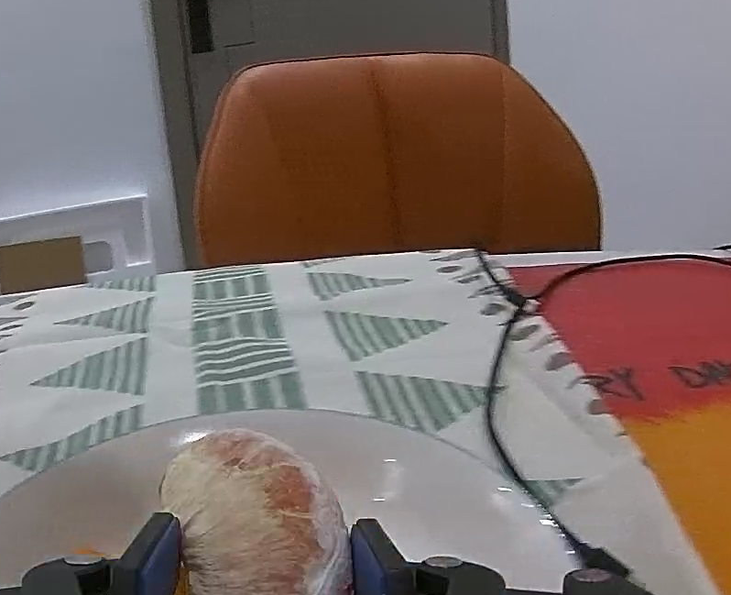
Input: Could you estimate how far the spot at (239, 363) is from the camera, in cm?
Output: 38.6 centimeters.
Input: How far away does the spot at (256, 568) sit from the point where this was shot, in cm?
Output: 12.3 centimeters.
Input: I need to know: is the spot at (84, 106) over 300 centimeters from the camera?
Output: No.
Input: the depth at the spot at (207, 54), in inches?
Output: 62.1 inches.
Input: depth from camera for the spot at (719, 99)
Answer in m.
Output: 0.911 meters.
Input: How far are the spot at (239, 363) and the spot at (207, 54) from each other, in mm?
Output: 1385 millimeters.
